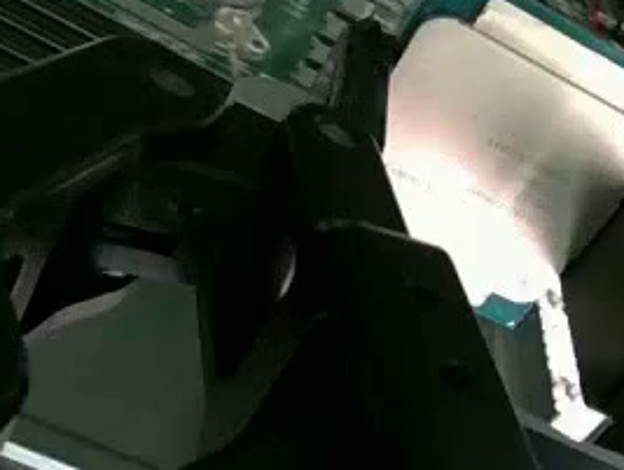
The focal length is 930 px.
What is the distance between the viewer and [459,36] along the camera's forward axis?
5.56 inches

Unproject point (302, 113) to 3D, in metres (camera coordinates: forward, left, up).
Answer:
(0.118, 0.001, 0.015)

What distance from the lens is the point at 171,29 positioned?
0.33 m

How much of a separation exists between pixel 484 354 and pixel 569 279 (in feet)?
0.23

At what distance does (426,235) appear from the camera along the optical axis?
149 millimetres

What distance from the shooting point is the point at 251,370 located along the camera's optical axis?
0.328 feet

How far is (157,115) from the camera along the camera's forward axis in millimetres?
106

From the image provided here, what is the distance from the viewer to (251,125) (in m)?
0.12

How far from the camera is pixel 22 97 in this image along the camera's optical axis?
0.326 ft

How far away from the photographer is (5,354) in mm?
71

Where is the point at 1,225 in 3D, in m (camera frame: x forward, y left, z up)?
(0.083, 0.027, 0.001)

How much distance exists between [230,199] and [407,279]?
27 millimetres

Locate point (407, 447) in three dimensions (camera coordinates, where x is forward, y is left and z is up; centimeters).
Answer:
(7.1, -0.7, -1.6)

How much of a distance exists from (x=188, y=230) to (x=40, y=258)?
0.02 m

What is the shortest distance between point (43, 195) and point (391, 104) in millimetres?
68

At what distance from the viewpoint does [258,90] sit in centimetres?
33.7

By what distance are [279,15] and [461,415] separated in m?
0.26
